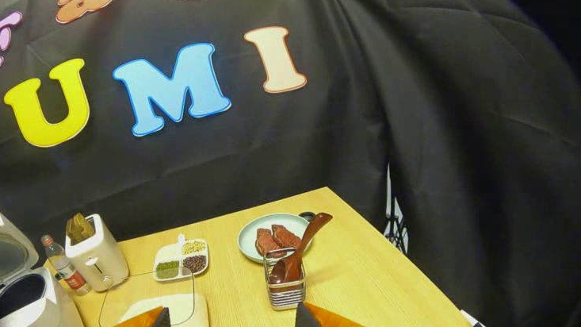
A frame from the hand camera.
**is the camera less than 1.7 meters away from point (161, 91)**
yes

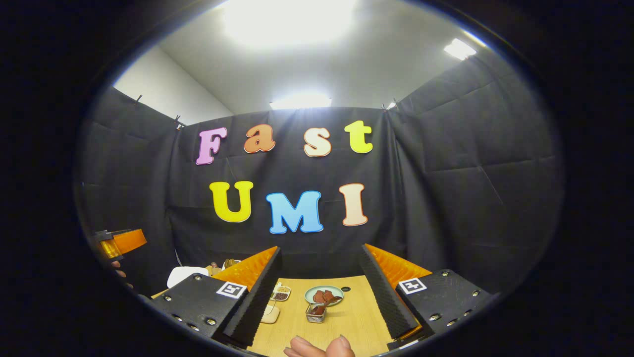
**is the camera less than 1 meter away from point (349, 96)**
no

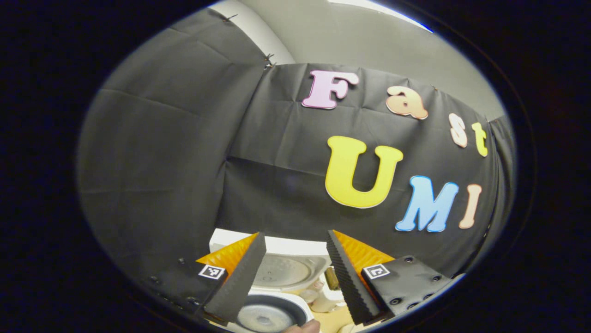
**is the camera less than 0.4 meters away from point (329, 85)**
no

